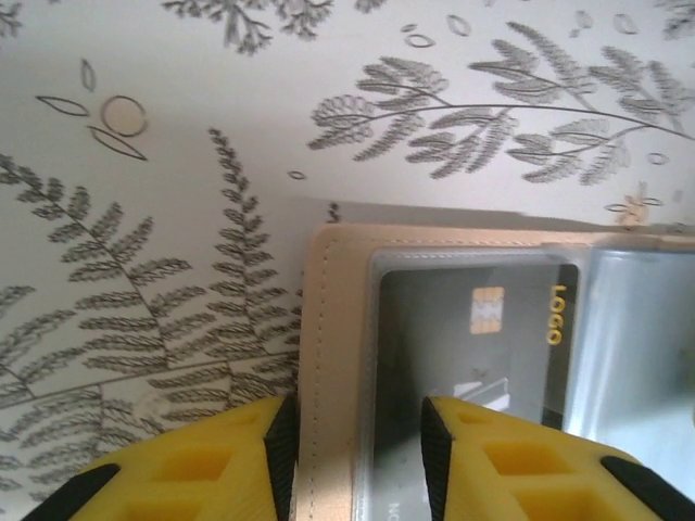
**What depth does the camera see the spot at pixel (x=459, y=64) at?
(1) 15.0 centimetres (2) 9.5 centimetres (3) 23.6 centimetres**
(2) 9.5 centimetres

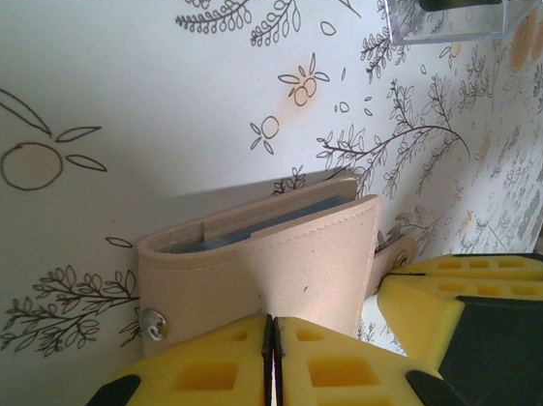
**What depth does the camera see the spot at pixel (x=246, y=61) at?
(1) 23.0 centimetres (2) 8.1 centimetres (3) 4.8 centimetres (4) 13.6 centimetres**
(2) 8.1 centimetres

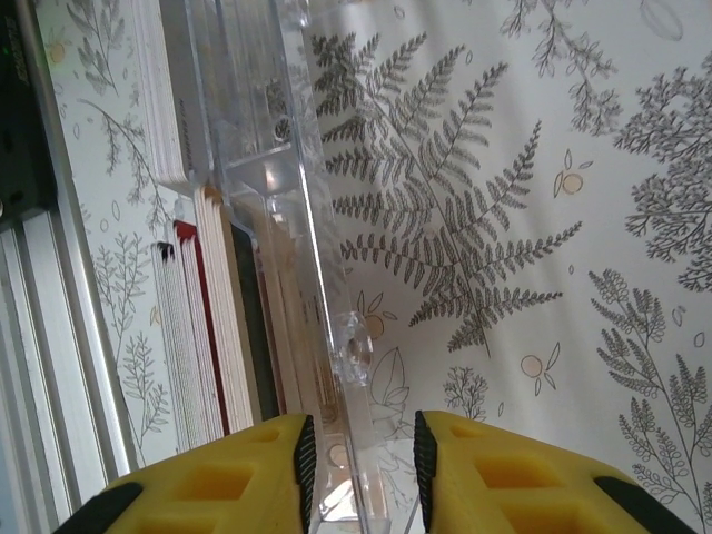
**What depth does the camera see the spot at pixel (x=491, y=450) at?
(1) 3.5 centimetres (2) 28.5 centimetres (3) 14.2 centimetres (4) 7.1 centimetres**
(4) 7.1 centimetres

